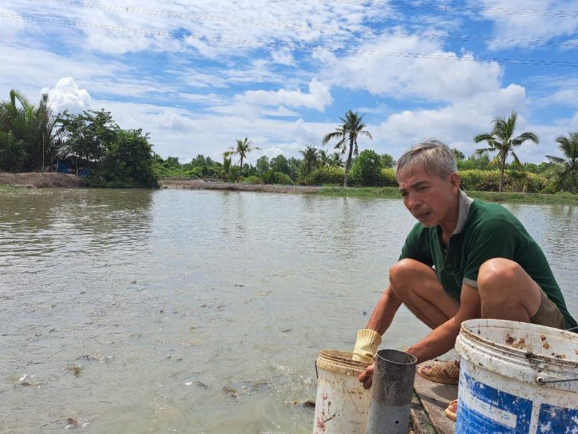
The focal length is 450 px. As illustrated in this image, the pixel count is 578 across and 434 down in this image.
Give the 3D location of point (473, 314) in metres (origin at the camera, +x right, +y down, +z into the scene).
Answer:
(0.76, 0.40, 1.84)

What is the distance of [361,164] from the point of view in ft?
141

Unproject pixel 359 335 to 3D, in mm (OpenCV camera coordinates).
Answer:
(310, 519, 1974)

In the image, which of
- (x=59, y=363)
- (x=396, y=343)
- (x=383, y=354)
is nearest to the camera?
(x=383, y=354)

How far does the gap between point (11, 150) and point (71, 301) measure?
3281cm

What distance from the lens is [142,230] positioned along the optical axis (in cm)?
934

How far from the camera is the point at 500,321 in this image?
5.30ft

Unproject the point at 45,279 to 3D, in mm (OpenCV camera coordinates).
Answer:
(-2613, 673, 4937)

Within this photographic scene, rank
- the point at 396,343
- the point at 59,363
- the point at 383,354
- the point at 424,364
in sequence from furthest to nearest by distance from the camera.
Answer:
1. the point at 396,343
2. the point at 59,363
3. the point at 424,364
4. the point at 383,354

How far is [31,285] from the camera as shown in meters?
4.66

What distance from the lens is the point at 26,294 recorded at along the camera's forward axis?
4327mm

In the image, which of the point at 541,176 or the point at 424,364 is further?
the point at 541,176

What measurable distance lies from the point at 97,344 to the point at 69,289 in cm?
164

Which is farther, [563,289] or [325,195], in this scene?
[325,195]

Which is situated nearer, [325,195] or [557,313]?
[557,313]

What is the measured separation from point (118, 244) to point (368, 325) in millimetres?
6061

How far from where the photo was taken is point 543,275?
192cm

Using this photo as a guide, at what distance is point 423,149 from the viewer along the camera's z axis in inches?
76.0

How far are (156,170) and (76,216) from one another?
2704 centimetres

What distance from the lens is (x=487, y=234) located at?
1810 mm

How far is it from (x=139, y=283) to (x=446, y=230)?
3.76 metres

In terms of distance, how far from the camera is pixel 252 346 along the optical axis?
128 inches

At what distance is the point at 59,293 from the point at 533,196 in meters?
33.1
